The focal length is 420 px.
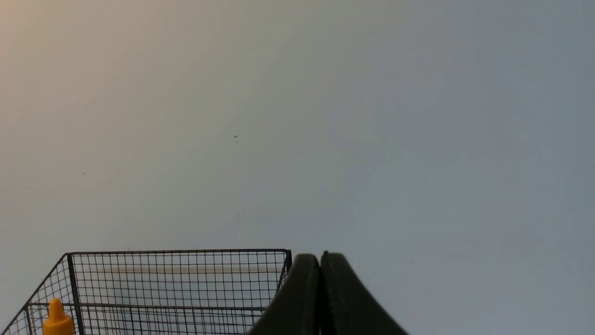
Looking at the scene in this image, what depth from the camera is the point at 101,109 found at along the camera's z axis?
0.587m

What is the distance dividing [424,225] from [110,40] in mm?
483

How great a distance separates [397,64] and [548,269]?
1.035ft

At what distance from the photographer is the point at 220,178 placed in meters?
0.573

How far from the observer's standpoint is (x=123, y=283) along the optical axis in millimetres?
619

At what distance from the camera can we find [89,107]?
1.935 feet

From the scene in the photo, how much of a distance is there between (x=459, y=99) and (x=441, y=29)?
0.283 feet

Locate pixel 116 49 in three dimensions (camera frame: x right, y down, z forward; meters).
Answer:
(-0.256, -0.170, 0.572)

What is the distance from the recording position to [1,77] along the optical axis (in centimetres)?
60.6

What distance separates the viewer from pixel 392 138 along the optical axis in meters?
0.530

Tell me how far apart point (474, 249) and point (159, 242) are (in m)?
0.426

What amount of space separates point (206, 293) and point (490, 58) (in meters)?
0.482

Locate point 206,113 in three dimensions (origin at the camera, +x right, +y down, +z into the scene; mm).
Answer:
(-133, -83, 563)

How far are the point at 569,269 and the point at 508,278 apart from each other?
71 mm

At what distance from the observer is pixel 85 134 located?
59.6cm

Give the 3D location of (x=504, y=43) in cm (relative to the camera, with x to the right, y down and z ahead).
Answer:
(23.2, -15.4, 49.7)

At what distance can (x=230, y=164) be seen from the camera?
567 mm

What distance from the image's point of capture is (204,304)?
1.978 ft
